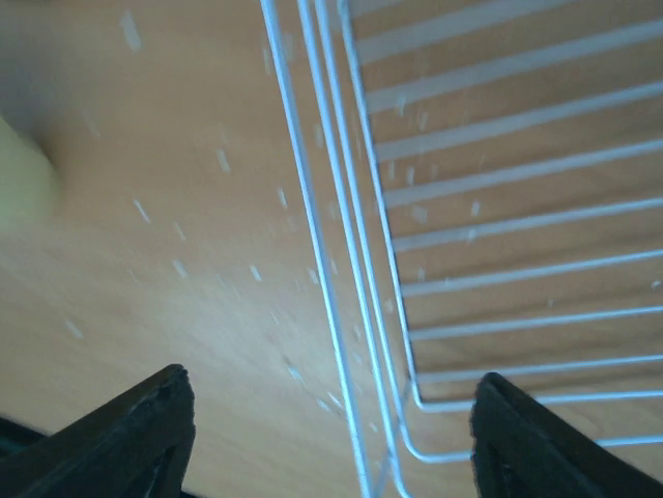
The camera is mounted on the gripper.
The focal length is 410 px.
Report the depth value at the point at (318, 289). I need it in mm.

279 millimetres

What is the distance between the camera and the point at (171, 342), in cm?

30.4 centimetres

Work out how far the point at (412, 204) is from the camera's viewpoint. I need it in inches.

10.2 inches

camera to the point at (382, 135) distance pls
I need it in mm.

258 millimetres

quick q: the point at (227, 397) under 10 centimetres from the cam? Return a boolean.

false

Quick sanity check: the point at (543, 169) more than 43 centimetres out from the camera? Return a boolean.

false

